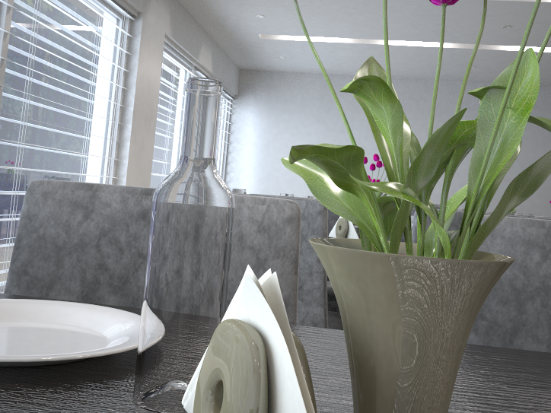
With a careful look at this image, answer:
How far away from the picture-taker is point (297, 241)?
889 millimetres

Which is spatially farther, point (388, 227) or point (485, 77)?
point (485, 77)

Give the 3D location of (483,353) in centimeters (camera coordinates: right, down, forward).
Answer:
(19, 13, 65)

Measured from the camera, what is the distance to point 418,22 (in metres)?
6.26

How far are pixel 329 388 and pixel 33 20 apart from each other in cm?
387

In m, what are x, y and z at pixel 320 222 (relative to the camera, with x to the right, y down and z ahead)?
(0.10, 0.03, 1.49)

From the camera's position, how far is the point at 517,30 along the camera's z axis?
6296 millimetres

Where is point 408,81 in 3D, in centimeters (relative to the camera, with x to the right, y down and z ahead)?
(183, -172, 917)

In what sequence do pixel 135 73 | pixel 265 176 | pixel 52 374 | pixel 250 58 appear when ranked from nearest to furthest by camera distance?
pixel 52 374 < pixel 135 73 < pixel 250 58 < pixel 265 176

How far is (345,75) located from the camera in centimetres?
928

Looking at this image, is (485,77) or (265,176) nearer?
(485,77)

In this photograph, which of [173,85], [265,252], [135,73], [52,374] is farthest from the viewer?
[173,85]

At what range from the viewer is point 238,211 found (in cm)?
89

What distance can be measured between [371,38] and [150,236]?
695 centimetres

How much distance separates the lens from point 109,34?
5.01m

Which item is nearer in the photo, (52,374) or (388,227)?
(388,227)

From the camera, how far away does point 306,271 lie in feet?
4.95

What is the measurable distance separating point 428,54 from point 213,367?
304 inches

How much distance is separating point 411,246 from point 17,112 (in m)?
3.89

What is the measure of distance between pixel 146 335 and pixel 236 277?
0.47 metres

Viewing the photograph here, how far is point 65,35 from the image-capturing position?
13.2 feet

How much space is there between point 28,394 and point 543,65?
26.9 feet

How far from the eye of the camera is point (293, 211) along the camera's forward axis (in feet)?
2.93
